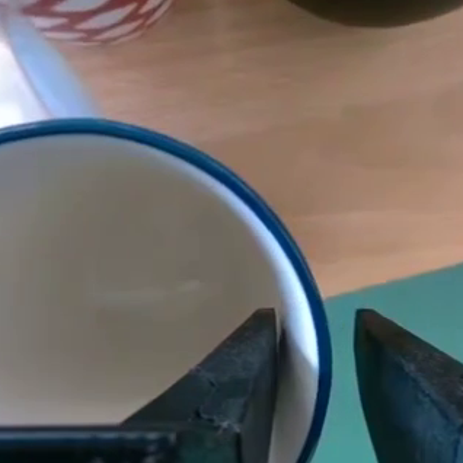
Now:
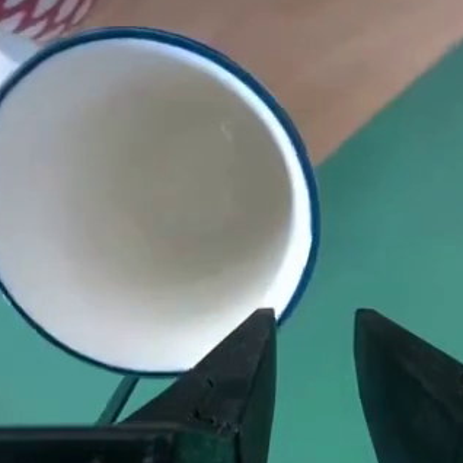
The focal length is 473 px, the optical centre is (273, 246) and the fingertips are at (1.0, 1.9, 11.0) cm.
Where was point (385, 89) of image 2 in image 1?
[412, 263]
